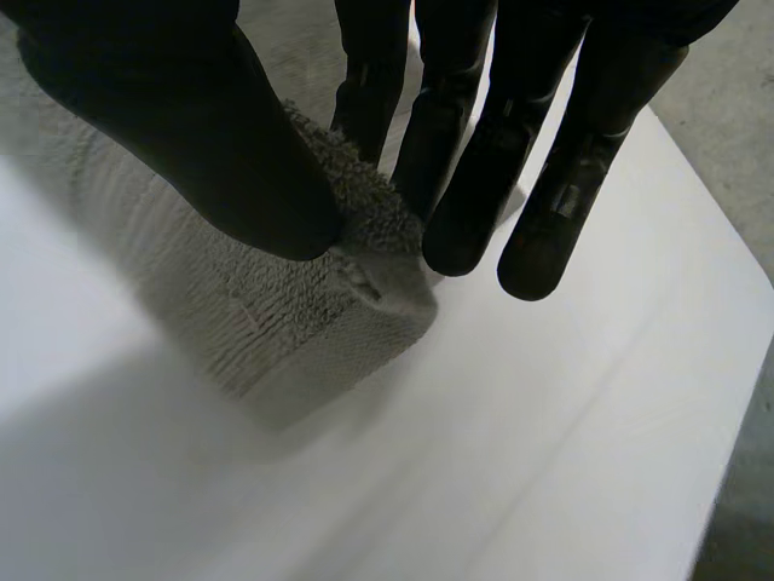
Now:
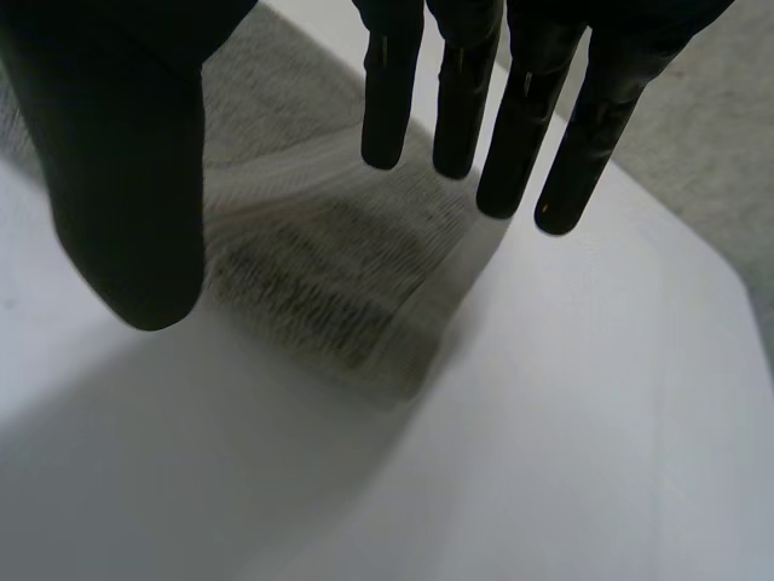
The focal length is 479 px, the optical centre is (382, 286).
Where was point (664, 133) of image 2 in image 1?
[750, 148]
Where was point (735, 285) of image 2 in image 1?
[768, 309]
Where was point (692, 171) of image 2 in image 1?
[766, 191]
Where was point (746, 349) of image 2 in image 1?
[737, 365]
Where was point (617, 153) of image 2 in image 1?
[697, 156]
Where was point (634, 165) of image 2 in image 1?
[710, 172]
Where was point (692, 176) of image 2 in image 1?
[765, 196]
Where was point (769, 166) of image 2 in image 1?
out of view
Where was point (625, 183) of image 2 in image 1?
[692, 188]
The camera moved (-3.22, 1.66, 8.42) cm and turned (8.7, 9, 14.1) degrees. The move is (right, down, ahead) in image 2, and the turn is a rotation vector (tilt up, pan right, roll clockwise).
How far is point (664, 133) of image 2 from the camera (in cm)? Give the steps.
Same point in image 1: (750, 148)
Lens distortion: small
Without the rotation = (750, 148) rotated by (-8.7, -9, -14.1) degrees = (602, 167)
Shift in x = 602 - 664 = -62 px
Pixels from centre = 602 - 382 = 220 px
Depth = (focal length × move right - pixels from centre × move ahead) / shift = (479 × (-3.22) - 220 × 8.42) / (-62) = (-1542.38 - 1852.4) / (-62) = -3394.78 / (-62) = 54.8 cm
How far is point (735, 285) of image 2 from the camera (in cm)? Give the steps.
Same point in image 1: (768, 309)
Lens distortion: small
Without the rotation = (768, 309) rotated by (-8.7, -9, -14.1) degrees = (662, 299)
Shift in x = 662 - 735 = -73 px
Pixels from centre = 662 - 382 = 280 px
Depth = (focal length × move right - pixels from centre × move ahead) / shift = (479 × (-3.22) - 280 × 8.42) / (-73) = (-1542.38 - 2357.6) / (-73) = -3899.98 / (-73) = 53.4 cm
